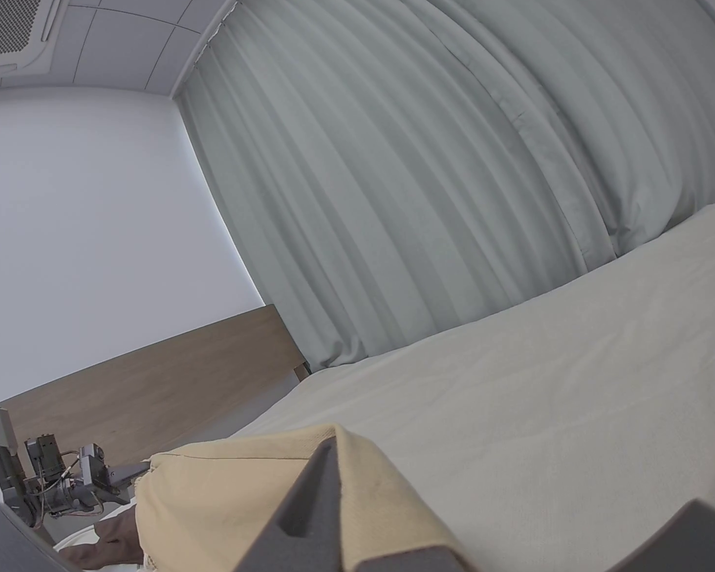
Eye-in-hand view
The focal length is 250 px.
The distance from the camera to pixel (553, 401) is 11 inches.
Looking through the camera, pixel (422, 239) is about 38 inches away.
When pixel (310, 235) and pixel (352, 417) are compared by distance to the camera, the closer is pixel (352, 417).
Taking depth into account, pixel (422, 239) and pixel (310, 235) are 21 inches apart.
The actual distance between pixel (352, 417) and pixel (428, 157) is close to 36 inches.
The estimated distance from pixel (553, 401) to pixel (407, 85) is 44 inches.
